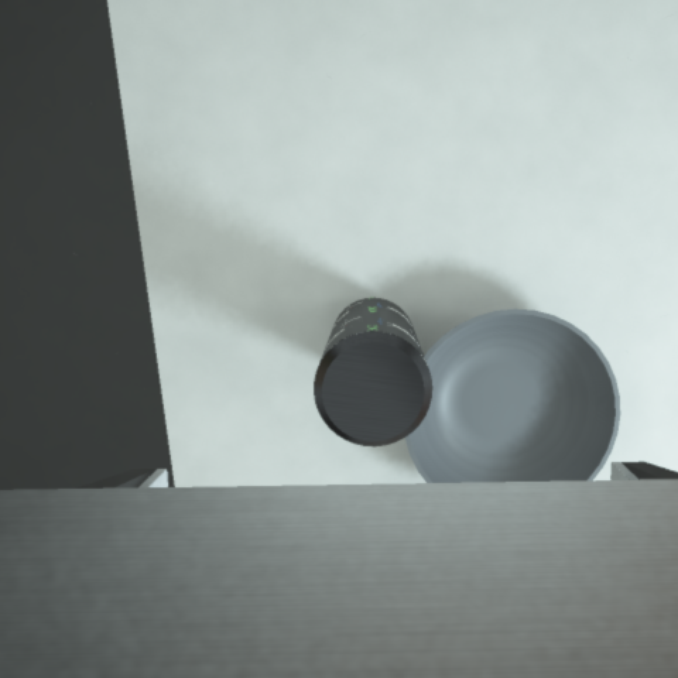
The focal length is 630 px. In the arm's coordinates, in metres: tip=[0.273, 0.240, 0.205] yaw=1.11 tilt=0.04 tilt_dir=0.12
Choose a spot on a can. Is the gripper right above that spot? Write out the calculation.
Can: at (373, 375)
Going straight down, the gripper lands at: (382, 357)
Error right in the image ≈ -0.004 m
Error up in the image ≈ -0.008 m
Image right, in the arm's axes = (cos(yaw), sin(yaw)) = (cos(1.11), sin(1.11)) = (0.445, 0.896)
Image up, in the arm's axes = (-sin(yaw), cos(yaw)) = (-0.896, 0.445)
Move = error right × image right + error up × image up = -0.004 × (0.445, 0.896) + (-0.008) × (-0.896, 0.445) = (0.005, -0.007) m
Target = tip + move = (0.273, 0.240) + (0.005, -0.007) = (0.278, 0.233) m
Length of the move = √(0.005² + (-0.007)²) = 0.009 m
Lined up (within 0.02 m)? 0.009 < 0.02, so yes
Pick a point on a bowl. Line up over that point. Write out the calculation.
Bowl: at (516, 403)
Going straight down, the gripper lands at: (382, 357)
Error right in the image ≈ 0.090 m
Error up in the image ≈ -0.060 m
Image right, in the arm's axes = (cos(yaw), sin(yaw)) = (cos(1.11), sin(1.11)) = (0.445, 0.896)
Image up, in the arm's axes = (-sin(yaw), cos(yaw)) = (-0.896, 0.445)
Move = error right × image right + error up × image up = 0.090 × (0.445, 0.896) + (-0.060) × (-0.896, 0.445) = (0.094, 0.054) m
Target = tip + move = (0.273, 0.240) + (0.094, 0.054) = (0.367, 0.294) m
Length of the move = √(0.094² + 0.054²) = 0.108 m
Already lined up (within 0.02 m)? 0.108 ≥ 0.02, so no
